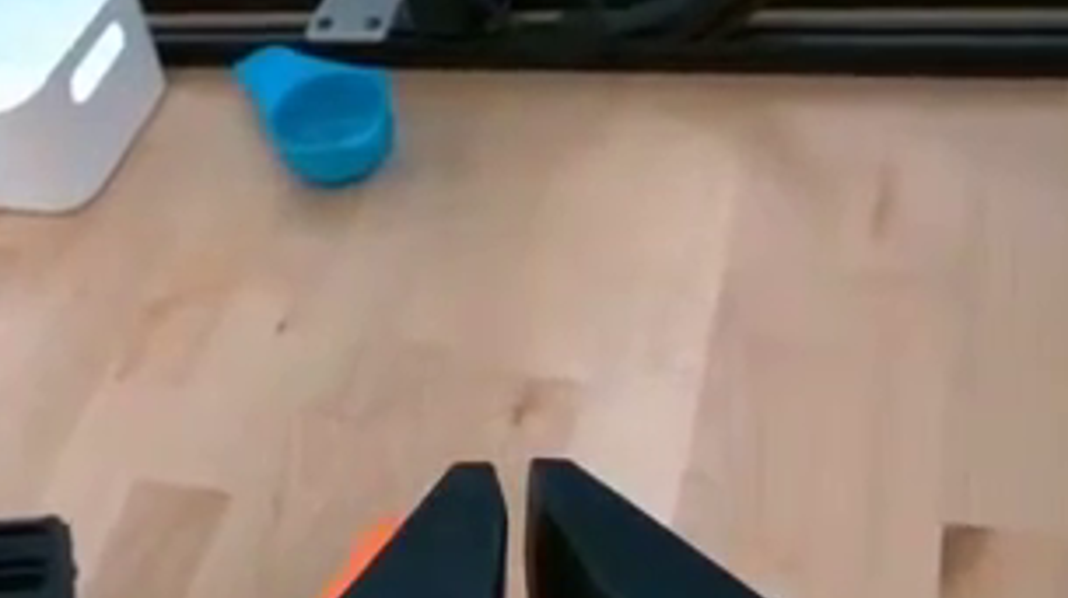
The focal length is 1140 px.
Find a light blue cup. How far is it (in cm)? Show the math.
Location: (323, 99)
Opposite edges: (270, 135), (386, 78)
Apparent span = sqrt((386 - 270)**2 + (135 - 78)**2) = 129 px
Physical span ~ 6.9 cm
Depth = focal length * physical span / apparent span = 1140 * 6.9 / 129 = 61.0 cm
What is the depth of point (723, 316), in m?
0.492
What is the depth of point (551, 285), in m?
0.526
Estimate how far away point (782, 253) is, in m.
0.507
